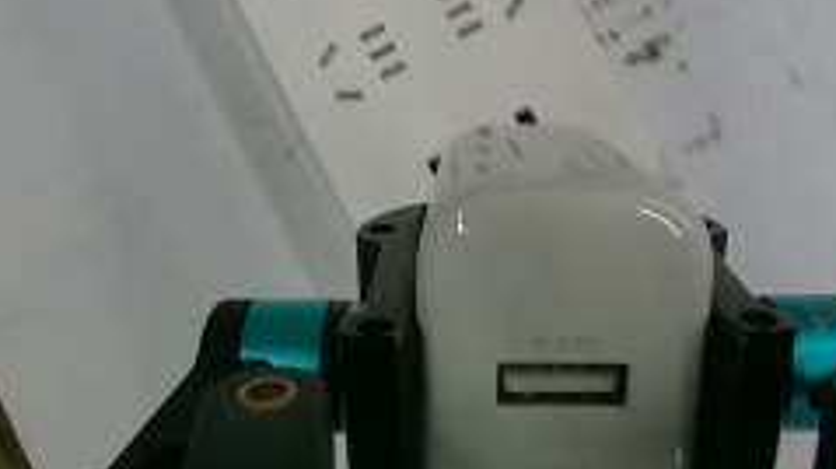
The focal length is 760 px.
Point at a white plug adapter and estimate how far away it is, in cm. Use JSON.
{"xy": [564, 250], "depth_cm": 7.6}
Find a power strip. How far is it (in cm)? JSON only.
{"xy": [411, 12], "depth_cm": 22.0}
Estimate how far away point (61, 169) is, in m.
0.25
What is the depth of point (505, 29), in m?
0.22
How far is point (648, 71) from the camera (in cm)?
24.4
